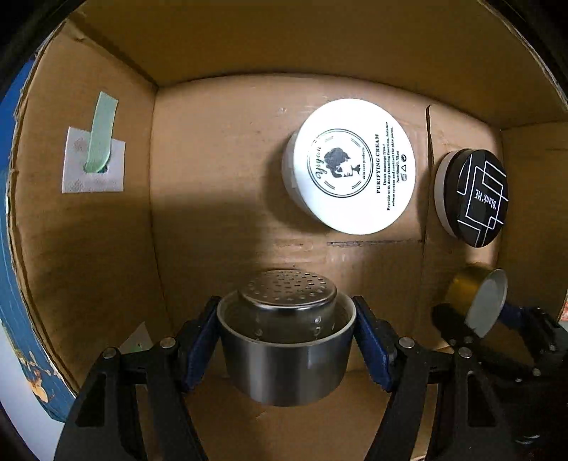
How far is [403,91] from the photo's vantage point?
10.4cm

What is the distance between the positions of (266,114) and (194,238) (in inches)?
3.25

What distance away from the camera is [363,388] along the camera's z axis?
0.14m

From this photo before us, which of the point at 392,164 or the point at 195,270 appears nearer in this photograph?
the point at 392,164

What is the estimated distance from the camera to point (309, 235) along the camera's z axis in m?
0.12

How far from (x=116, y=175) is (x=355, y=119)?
119 mm

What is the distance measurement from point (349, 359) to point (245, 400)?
86 mm

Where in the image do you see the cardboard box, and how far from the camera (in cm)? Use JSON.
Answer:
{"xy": [220, 177], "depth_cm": 11.4}

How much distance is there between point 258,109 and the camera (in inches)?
4.17

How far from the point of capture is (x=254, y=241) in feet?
0.40

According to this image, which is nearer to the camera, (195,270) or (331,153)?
(331,153)

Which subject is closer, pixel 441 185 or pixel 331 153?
pixel 331 153

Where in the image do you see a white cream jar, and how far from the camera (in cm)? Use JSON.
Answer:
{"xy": [350, 167], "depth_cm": 7.8}

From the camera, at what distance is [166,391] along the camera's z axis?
45 millimetres

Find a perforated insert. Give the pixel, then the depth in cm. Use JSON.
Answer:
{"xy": [288, 289], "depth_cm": 9.5}

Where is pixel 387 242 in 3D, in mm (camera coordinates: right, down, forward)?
(64, 2, 126)

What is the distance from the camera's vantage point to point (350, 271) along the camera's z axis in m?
0.13

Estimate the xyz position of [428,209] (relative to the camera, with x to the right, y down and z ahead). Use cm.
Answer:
(9.6, -2.0, 12.3)

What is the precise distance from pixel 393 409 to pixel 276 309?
5.4 cm

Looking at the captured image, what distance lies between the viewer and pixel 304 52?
0.287 feet
